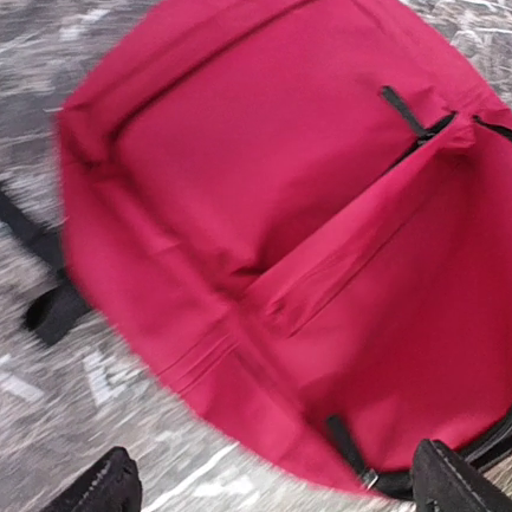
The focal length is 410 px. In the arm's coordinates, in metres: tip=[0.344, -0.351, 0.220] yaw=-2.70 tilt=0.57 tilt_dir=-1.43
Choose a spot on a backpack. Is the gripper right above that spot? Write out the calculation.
Backpack: at (330, 239)
Spot straight below the gripper: (227, 368)
Offset right in the image ≈ 0.063 m
Offset up in the image ≈ 0.082 m
Image right, in the arm's axes = (cos(yaw), sin(yaw)) = (cos(-2.70), sin(-2.70)) = (-0.904, -0.427)
Image up, in the arm's axes = (-sin(yaw), cos(yaw)) = (0.427, -0.904)
Move = offset right × image right + offset up × image up = 0.063 × (-0.904, -0.427) + 0.082 × (0.427, -0.904) = (-0.022, -0.101) m
New position = tip + move = (0.344, -0.351) + (-0.022, -0.101) = (0.322, -0.452) m
Length of the move = √((-0.022)² + (-0.101)²) = 0.103 m
Lined up (within 0.02 m)? 0.103 ≥ 0.02, so no
